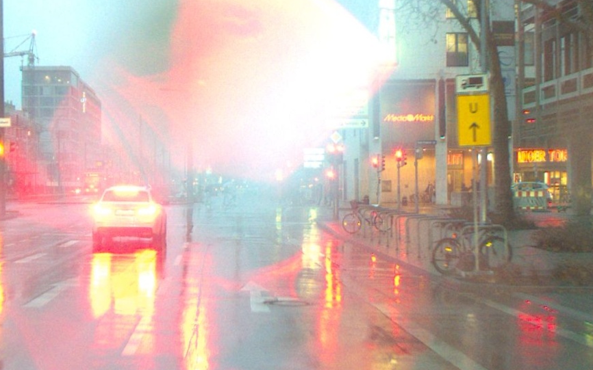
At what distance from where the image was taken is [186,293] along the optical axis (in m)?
29.0

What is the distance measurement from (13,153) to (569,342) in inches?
1440

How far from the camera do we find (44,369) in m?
50.0

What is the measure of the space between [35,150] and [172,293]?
929 inches

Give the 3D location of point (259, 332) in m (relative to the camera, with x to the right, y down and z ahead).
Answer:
(-1.73, 6.52, 51.12)

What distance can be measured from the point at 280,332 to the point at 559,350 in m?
32.2

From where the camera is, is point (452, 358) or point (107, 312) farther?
point (107, 312)

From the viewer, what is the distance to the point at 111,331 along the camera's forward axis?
2844 centimetres

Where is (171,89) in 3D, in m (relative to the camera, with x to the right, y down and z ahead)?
(-5.76, -4.22, 50.87)

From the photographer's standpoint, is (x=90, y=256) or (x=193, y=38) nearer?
(x=90, y=256)

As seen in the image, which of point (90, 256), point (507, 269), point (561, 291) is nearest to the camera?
point (561, 291)

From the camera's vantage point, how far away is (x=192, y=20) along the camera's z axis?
5069 centimetres

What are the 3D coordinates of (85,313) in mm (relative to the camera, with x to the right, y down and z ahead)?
(-5468, 3161, 28437)

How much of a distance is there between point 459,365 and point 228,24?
33.2 metres

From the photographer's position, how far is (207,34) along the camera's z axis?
50965 millimetres

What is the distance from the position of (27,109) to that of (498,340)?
34.7 metres

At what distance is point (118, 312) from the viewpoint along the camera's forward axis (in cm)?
2870

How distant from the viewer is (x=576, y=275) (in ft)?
61.4

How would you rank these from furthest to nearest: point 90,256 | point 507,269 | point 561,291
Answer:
point 90,256 > point 507,269 > point 561,291

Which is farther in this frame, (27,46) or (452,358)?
(27,46)

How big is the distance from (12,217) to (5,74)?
244 inches

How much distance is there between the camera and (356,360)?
5110 cm

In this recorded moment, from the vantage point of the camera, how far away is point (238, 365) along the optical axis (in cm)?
5109
